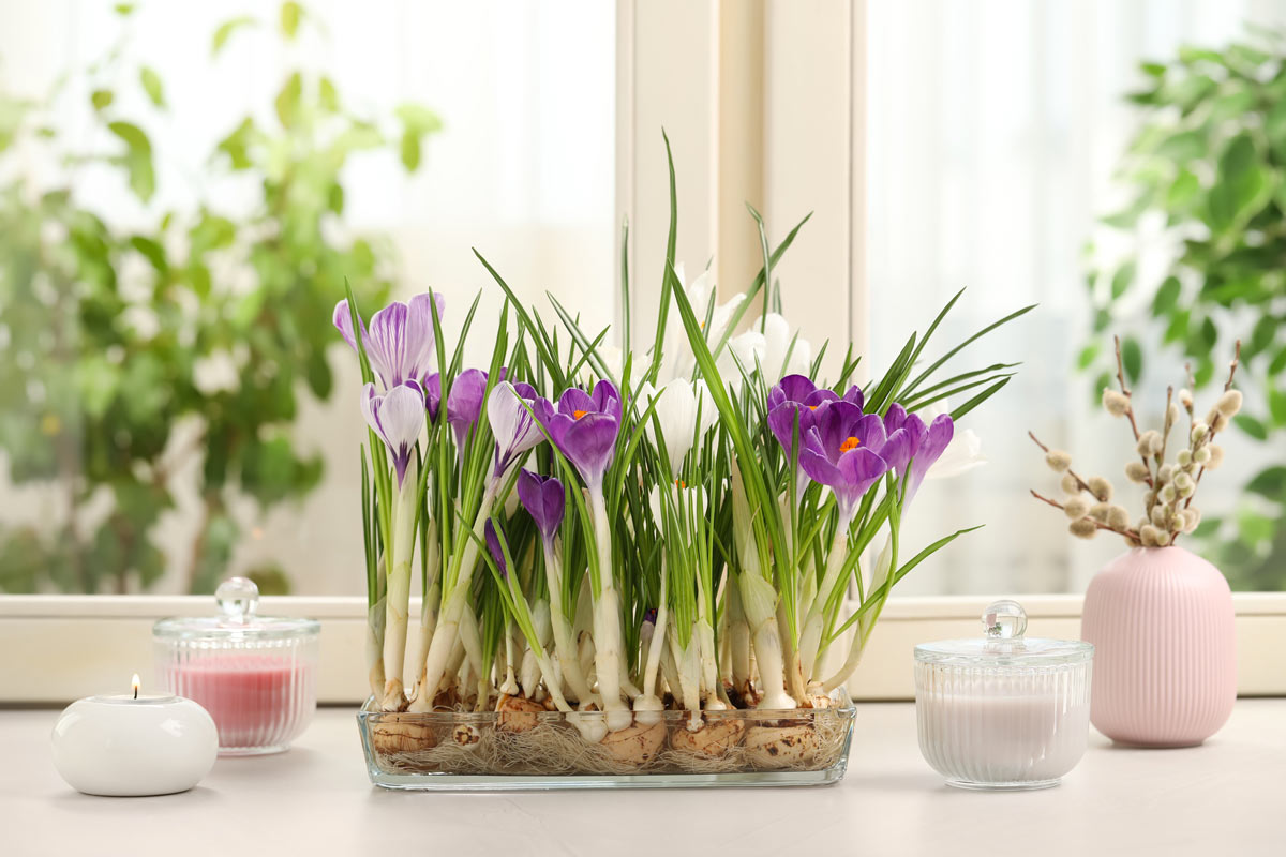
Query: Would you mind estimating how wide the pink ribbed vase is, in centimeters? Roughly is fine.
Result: 7 centimeters
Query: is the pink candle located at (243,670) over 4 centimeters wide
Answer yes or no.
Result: Yes
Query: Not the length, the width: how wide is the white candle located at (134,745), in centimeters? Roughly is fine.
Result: 7 centimeters
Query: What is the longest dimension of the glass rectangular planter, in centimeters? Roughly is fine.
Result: 22 centimeters
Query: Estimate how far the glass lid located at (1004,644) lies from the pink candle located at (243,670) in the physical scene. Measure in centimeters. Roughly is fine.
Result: 38 centimeters
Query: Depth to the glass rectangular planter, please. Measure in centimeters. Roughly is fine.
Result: 85 centimeters
